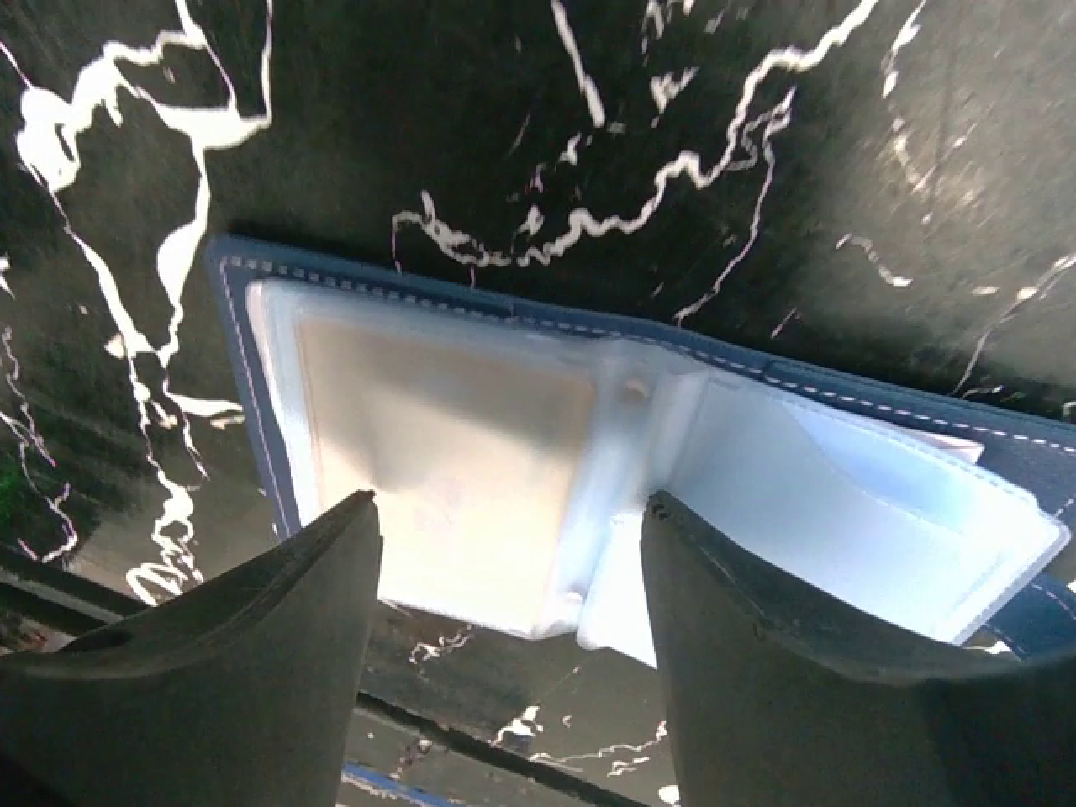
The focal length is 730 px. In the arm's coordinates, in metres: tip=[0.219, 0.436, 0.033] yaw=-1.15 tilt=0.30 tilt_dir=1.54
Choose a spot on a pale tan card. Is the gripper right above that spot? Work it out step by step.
Pale tan card: at (451, 448)
Going straight down, the gripper lands at: (516, 479)
Gap right in the image ≈ -0.014 m
Gap up in the image ≈ 0.006 m
Image right, in the arm's axes = (cos(yaw), sin(yaw)) = (cos(-1.15), sin(-1.15)) = (0.408, -0.913)
Image up, in the arm's axes = (-sin(yaw), cos(yaw)) = (0.913, 0.408)
Move = gap right × image right + gap up × image up = -0.014 × (0.408, -0.913) + 0.006 × (0.913, 0.408) = (0.000, 0.015) m
Target = tip + move = (0.219, 0.436) + (0.000, 0.015) = (0.219, 0.451) m
Distance to move = √(0.000² + 0.015²) = 0.015 m
Lined up (within 0.02 m)? 0.015 < 0.02, so yes
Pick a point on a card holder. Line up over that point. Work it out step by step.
Card holder: at (678, 453)
Going straight down, the gripper lands at: (516, 479)
Gap right in the image ≈ 0.032 m
Gap up in the image ≈ 0.013 m
Image right, in the arm's axes = (cos(yaw), sin(yaw)) = (cos(-1.15), sin(-1.15)) = (0.408, -0.913)
Image up, in the arm's axes = (-sin(yaw), cos(yaw)) = (0.913, 0.408)
Move = gap right × image right + gap up × image up = 0.032 × (0.408, -0.913) + 0.013 × (0.913, 0.408) = (0.025, -0.024) m
Target = tip + move = (0.219, 0.436) + (0.025, -0.024) = (0.244, 0.412) m
Distance to move = √(0.025² + (-0.024)²) = 0.035 m
Lined up to begin with (within 0.02 m)? 0.035 ≥ 0.02, so no
